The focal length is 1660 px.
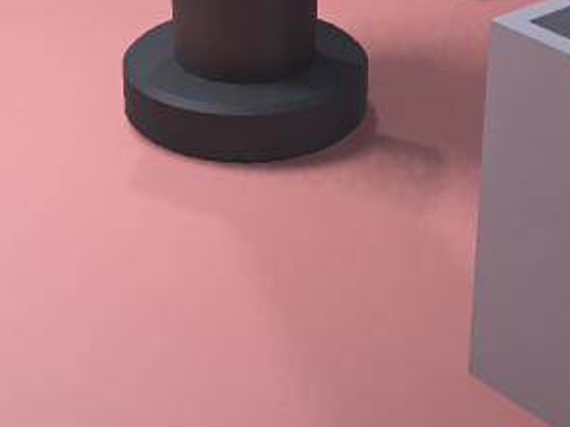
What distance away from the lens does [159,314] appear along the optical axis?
774mm

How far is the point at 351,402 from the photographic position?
71.5cm

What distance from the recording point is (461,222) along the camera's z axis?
2.777ft

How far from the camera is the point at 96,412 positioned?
0.710 meters
